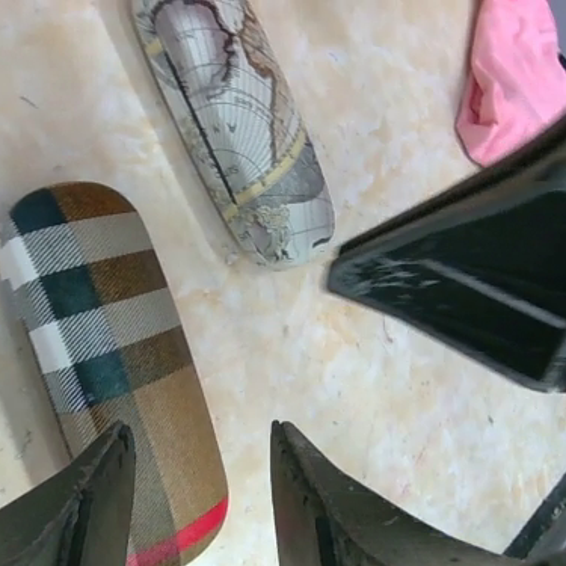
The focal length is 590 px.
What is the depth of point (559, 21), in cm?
57.7
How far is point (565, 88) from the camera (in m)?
0.49
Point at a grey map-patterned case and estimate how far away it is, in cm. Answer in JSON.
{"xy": [216, 73], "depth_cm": 26.2}
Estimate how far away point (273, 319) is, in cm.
31.5
